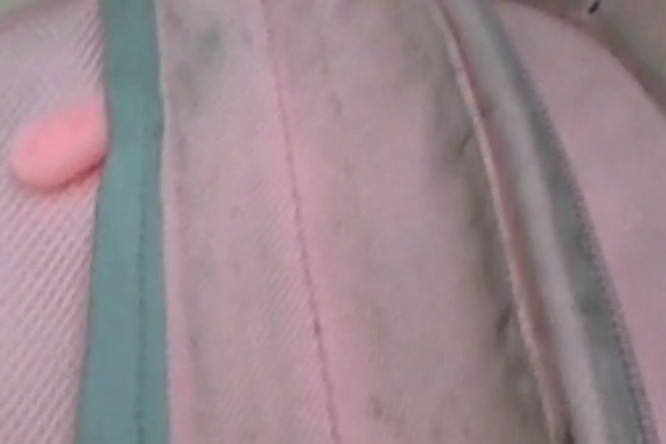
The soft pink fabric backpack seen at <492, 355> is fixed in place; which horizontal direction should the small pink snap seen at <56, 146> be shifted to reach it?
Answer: right
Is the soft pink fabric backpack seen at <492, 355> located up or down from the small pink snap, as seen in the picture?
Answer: down
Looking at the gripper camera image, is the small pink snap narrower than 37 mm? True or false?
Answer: true
